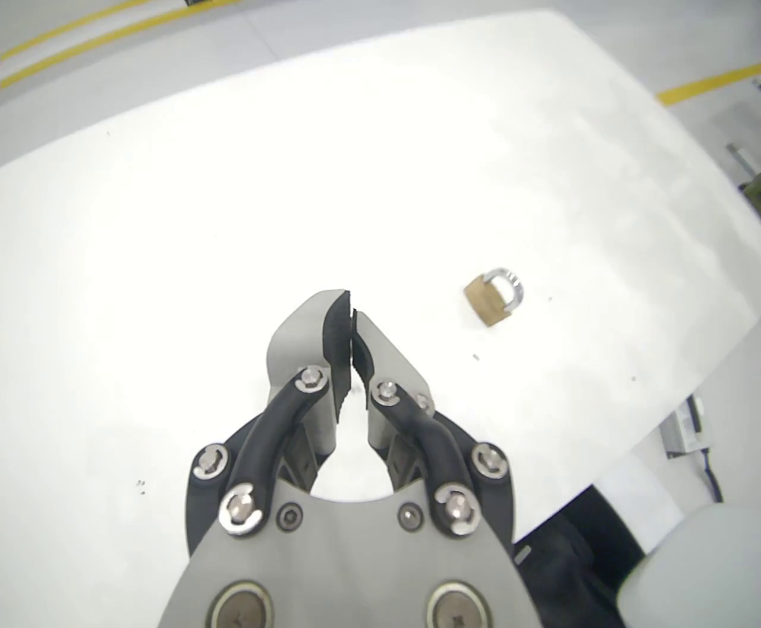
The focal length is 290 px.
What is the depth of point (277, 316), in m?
0.268
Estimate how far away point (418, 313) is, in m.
0.277
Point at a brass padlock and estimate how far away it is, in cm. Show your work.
Location: (484, 297)
Endpoints: (484, 274), (508, 316)
Apparent size = sqrt((508 - 484)^2 + (316 - 274)^2) = 48 px
Actual size ≈ 4.2 cm
Distance = focal length * actual size / apparent size = 290 * 4.2 / 48 = 25.4 cm
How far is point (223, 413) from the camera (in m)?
0.240
